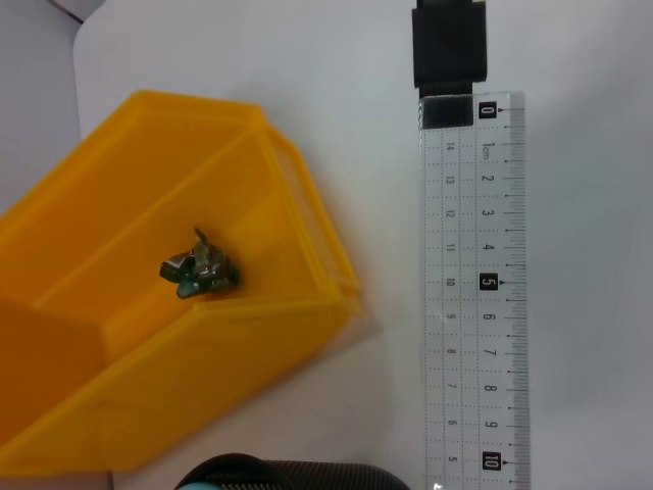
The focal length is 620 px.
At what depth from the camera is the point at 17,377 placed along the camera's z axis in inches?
14.77

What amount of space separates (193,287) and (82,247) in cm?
7.3

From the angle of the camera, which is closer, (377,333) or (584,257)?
(584,257)

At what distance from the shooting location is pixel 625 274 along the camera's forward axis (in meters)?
0.28

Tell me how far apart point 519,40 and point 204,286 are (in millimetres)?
236

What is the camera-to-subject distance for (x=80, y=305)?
435mm

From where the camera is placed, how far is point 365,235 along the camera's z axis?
36.8 cm

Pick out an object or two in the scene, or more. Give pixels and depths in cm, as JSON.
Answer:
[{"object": "trash can", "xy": [255, 347], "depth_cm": 30.6}]

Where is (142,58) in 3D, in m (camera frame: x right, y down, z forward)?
(-0.156, -0.167, 0.552)

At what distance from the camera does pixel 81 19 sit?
25.49 inches

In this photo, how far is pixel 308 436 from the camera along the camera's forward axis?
1.146ft

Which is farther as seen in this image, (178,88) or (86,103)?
(86,103)

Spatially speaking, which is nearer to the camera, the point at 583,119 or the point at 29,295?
the point at 583,119

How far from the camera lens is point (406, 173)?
0.36 m

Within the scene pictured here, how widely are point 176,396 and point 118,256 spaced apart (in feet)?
0.41

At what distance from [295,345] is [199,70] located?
274mm

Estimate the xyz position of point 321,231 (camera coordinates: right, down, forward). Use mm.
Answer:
(1, -9, 338)

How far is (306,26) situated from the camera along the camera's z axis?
1.469 feet
